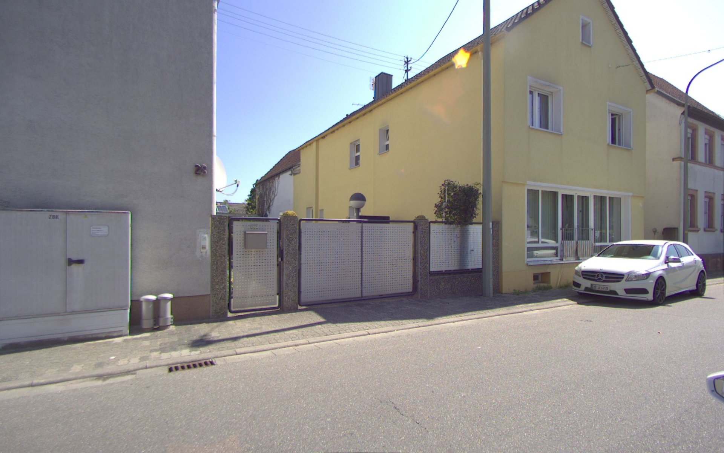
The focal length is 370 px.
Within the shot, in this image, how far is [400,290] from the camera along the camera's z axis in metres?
8.82

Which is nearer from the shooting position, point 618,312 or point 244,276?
point 244,276

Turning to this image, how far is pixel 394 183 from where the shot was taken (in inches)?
555

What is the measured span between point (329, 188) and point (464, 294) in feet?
38.7

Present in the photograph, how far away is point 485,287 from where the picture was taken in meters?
9.15

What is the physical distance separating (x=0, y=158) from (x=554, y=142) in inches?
482

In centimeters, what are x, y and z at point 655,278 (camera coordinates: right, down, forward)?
(663, 107, 846)

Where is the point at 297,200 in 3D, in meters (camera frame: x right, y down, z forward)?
(-4.29, -1.76, 23.65)

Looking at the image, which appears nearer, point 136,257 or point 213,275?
point 136,257

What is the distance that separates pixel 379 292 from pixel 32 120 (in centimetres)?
643

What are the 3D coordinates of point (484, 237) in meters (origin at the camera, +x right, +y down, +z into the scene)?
(2.96, 0.19, 9.21)

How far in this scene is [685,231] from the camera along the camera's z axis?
15960 mm

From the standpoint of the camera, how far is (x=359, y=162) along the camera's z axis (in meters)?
16.7

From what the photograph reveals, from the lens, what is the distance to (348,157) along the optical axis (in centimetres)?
1769

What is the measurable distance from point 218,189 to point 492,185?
6947 mm

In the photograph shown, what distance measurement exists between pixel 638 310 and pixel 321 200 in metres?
15.5

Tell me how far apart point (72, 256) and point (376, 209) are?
1108 centimetres

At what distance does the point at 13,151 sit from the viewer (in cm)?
504

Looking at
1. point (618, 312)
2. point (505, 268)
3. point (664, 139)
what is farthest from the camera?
point (664, 139)

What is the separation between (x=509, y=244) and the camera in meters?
10.1

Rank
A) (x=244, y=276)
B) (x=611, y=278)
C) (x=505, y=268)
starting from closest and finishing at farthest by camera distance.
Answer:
(x=244, y=276)
(x=611, y=278)
(x=505, y=268)

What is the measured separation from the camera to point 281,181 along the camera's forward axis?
87.2 feet

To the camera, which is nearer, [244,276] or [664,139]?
[244,276]
